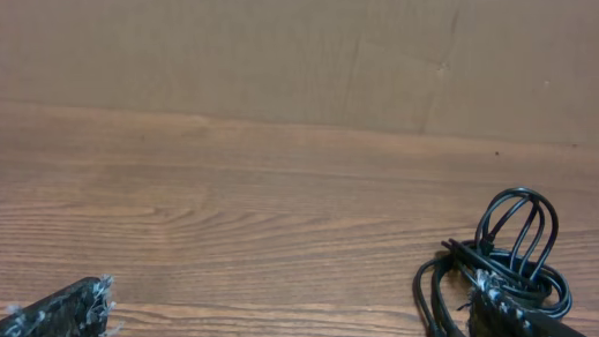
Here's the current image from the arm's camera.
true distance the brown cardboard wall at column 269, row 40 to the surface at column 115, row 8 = 21.8 cm
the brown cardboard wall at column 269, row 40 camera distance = 56.1 cm
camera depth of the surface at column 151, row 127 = 53.7 cm
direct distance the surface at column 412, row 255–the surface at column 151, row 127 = 39.3 cm
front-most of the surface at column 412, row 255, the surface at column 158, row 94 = the surface at column 412, row 255
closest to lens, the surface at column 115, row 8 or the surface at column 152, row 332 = the surface at column 152, row 332
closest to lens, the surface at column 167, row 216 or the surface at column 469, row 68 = the surface at column 167, row 216
